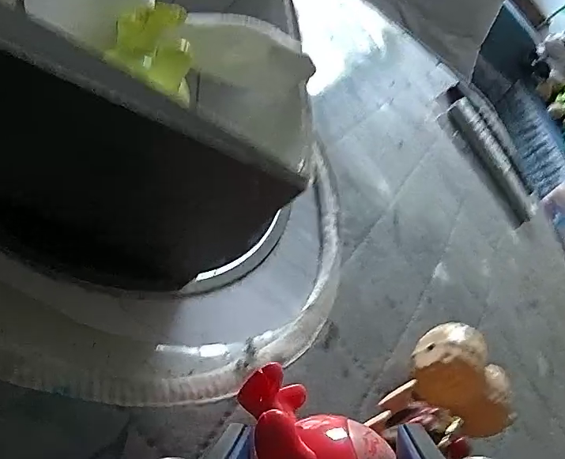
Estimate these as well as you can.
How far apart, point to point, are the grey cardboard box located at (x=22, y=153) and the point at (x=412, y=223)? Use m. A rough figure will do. Around 0.29 m
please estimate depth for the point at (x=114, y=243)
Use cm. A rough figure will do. Around 21 cm
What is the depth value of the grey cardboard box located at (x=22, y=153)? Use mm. Around 167 mm
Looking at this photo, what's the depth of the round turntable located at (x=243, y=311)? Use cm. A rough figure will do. Around 25 cm
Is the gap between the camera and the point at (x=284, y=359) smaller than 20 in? Yes
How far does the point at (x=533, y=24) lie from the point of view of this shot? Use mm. Around 2549 mm
